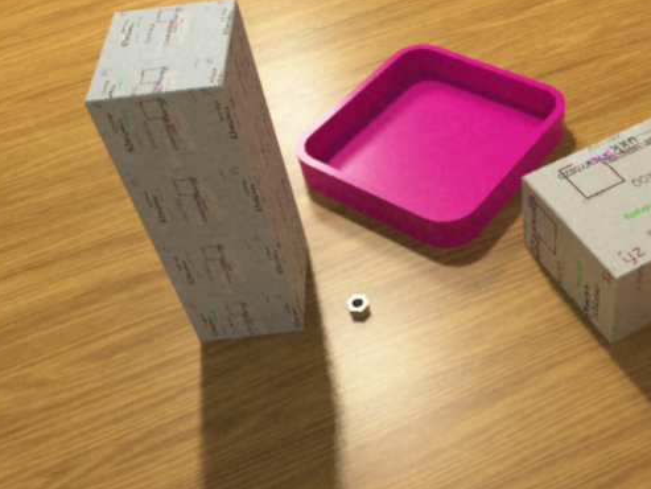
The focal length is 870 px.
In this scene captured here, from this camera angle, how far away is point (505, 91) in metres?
0.684

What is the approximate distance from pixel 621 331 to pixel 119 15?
344mm

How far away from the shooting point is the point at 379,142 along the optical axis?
68.1 centimetres

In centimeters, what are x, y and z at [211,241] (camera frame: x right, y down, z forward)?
(-6.5, -0.2, 51.2)

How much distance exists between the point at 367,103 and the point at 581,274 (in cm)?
25.8

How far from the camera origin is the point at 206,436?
53.5 cm

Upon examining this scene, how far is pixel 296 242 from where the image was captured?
1.914ft

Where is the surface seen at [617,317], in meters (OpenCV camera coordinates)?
(0.173, 0.044, 0.504)

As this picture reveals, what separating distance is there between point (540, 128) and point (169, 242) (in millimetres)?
282

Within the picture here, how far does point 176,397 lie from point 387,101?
299 mm

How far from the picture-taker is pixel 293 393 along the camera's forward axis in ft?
1.783

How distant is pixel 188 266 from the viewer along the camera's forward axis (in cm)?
52.8

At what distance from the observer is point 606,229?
1.644 ft

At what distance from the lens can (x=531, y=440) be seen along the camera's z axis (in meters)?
0.490

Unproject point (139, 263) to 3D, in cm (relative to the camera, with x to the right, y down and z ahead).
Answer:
(-13.2, 1.3, 64.3)

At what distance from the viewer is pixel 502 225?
1.979 ft

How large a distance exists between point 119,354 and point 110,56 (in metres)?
0.213
